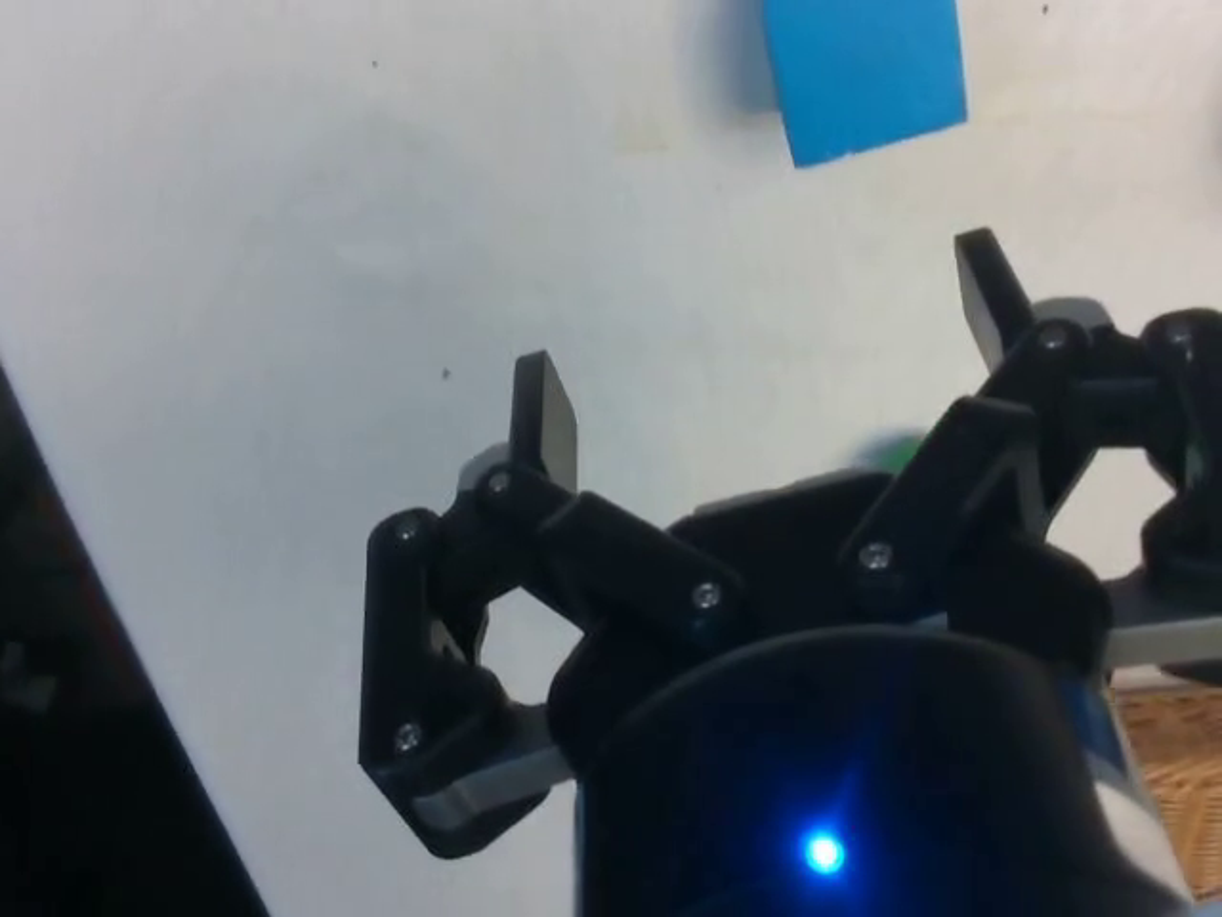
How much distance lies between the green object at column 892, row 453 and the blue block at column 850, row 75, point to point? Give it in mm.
173 millimeters
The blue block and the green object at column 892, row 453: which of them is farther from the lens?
The green object
